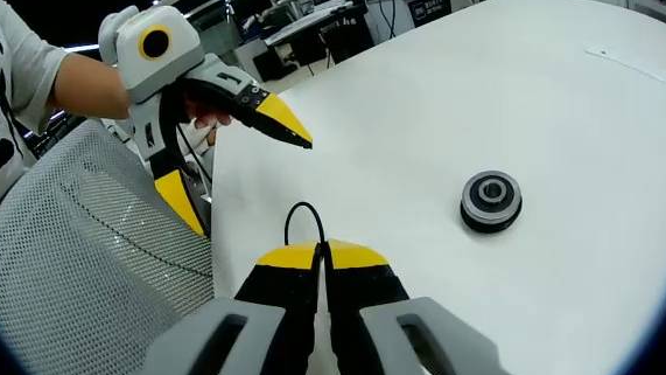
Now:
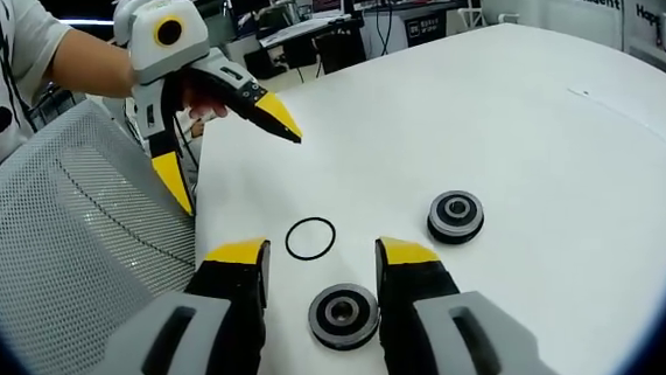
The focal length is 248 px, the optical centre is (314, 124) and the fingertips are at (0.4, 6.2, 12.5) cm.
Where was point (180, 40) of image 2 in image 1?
[168, 50]
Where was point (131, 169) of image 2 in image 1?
[141, 187]
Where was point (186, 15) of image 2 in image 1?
[171, 23]
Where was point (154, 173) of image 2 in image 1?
[158, 195]
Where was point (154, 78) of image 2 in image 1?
[149, 95]
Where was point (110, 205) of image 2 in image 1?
[122, 223]
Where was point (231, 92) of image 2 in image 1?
[230, 99]
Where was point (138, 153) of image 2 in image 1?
[146, 169]
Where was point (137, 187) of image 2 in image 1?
[148, 204]
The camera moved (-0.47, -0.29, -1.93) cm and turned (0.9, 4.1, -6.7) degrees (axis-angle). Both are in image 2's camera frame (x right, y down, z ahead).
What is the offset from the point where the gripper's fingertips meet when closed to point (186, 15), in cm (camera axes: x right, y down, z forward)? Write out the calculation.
Match in image 1: (171, 23)
Lens distortion: noticeable, but triangulation still works here
Without the rotation = (171, 23) rotated by (-0.9, -4.1, 6.7) degrees = (161, 6)
Disparity in x = 161 - 186 = -25 px
Pixels from centre = 161 - 314 = -153 px
Depth = (focal length * move right - pixels from centre * move ahead) / disparity = (248 * (-0.47) - (-153) * (-1.93)) / (-25) = (-116.56 - 295.29) / (-25) = -411.85 / (-25) = 16.5 cm
Right of the camera ≈ -10.3 cm
Down from the camera ≈ -8.7 cm
From the fingertips = (right, down, depth) - fingertips = (-10.3, -8.7, 16.5) - (0.4, 6.2, 12.5) = (-10.7, -14.9, 4.0) cm
Between the fingers? no
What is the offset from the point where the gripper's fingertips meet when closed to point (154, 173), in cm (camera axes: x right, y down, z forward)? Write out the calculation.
Match in image 1: (158, 195)
Lens distortion: too large to triangulate
Depth ≈ 24.8 cm
Right of the camera ≈ -19.2 cm
Down from the camera ≈ 5.8 cm
From the fingertips = (right, down, depth) - fingertips = (-19.2, 5.8, 24.8) - (0.4, 6.2, 12.5) = (-19.6, -0.4, 12.3) cm
Between the fingers? no
